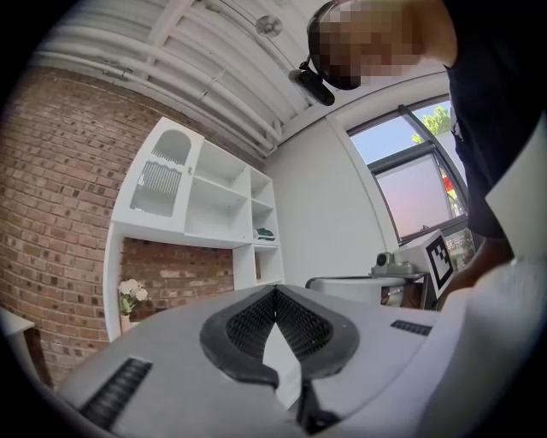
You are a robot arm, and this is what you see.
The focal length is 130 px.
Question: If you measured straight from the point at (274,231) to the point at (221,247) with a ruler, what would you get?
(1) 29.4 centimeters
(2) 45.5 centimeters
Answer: 2

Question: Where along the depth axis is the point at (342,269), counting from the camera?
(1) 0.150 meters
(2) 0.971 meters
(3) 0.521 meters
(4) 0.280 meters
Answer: 2

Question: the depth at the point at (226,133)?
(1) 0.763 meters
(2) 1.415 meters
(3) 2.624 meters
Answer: 2

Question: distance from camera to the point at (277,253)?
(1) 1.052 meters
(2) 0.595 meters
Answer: 1

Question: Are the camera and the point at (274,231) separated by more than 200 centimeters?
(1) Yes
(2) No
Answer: 2

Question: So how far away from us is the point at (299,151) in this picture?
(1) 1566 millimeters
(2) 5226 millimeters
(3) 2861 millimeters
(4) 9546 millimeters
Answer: 1

